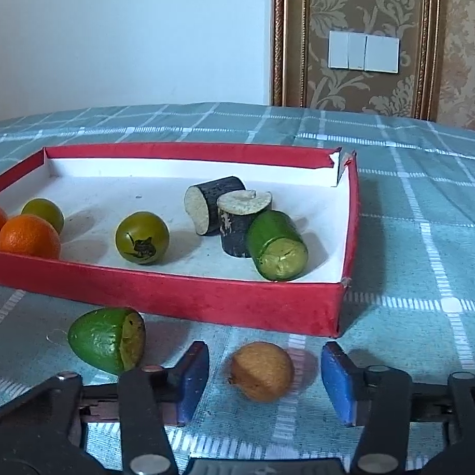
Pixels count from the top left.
If you stuck a marker halfway between the small brown fruit seen at (261, 371) and the cut green fruit seen at (108, 339), which side of the marker would the small brown fruit seen at (261, 371) be on, right or left? Right
Bucketing x into two bins where bin 0 is the right half, which does the cut green fruit seen at (108, 339) fall in, column 0 or column 1? Column 1
